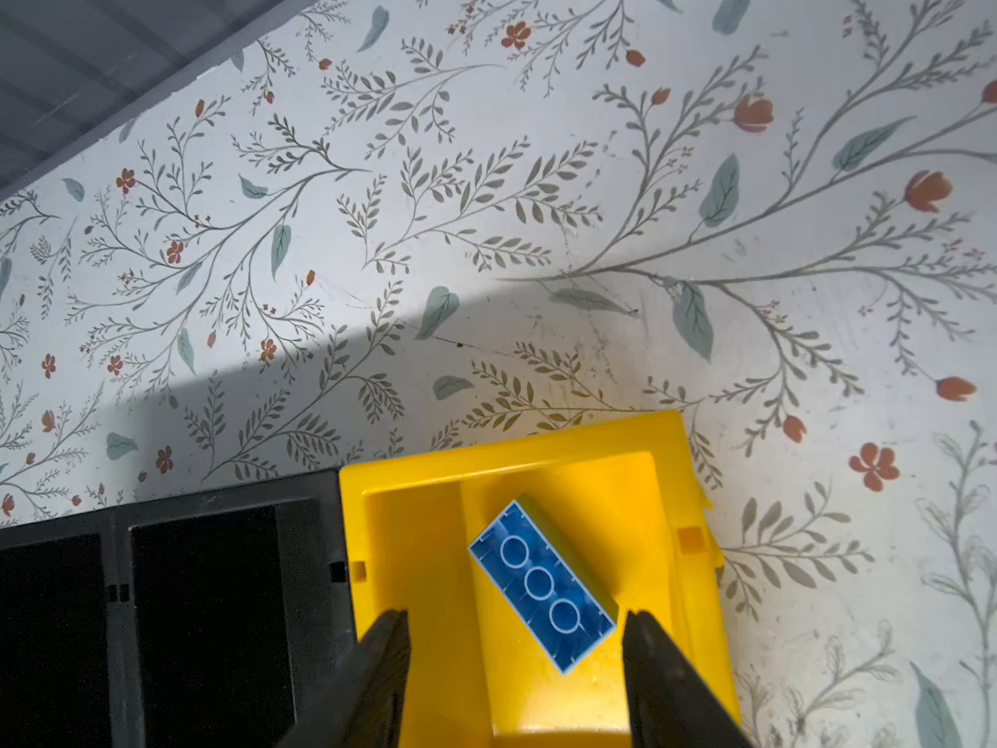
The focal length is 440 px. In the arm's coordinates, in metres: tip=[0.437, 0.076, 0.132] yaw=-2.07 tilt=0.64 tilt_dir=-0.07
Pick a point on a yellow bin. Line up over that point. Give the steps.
Yellow bin: at (507, 722)
Where the gripper would land: (597, 530)
Offset right in the image ≈ -0.045 m
Offset up in the image ≈ -0.087 m
Image right, in the arm's axes = (cos(yaw), sin(yaw)) = (cos(-2.07), sin(-2.07)) = (-0.479, -0.878)
Image up, in the arm's axes = (-sin(yaw), cos(yaw)) = (0.878, -0.479)
Move = offset right × image right + offset up × image up = -0.045 × (-0.479, -0.878) + (-0.087) × (0.878, -0.479) = (-0.055, 0.081) m
Goal = tip + move = (0.437, 0.076) + (-0.055, 0.081) = (0.382, 0.157) m
Length of the move = √((-0.055)² + 0.081²) = 0.098 m
Lined up before moving (within 0.02 m)? 0.098 ≥ 0.02, so no
